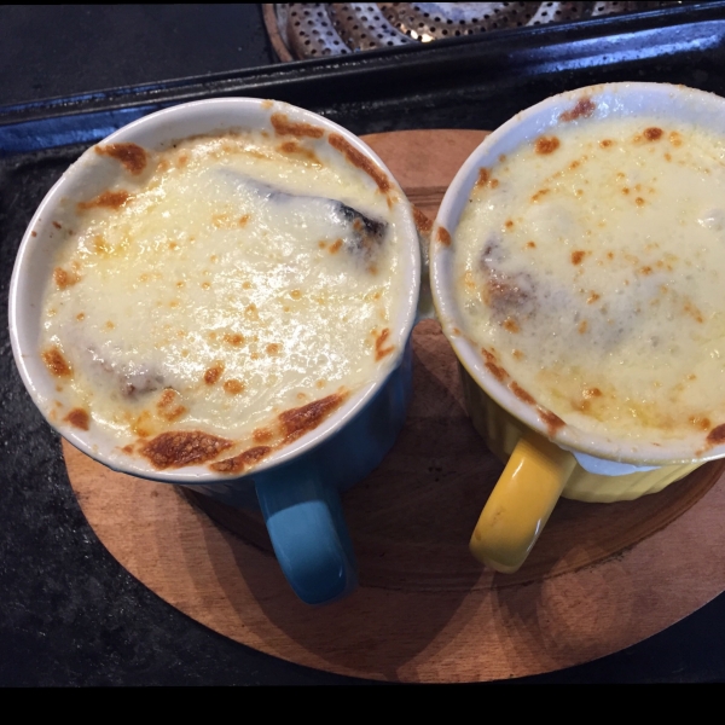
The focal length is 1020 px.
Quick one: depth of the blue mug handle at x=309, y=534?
28.6 centimetres.
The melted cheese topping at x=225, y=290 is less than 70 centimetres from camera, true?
Yes.
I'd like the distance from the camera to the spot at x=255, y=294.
31.9 centimetres.
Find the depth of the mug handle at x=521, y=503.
28.5 centimetres.
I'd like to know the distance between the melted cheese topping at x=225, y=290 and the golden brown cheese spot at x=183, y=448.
5.3 centimetres.
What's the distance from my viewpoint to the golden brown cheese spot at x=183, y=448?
29.9 centimetres.
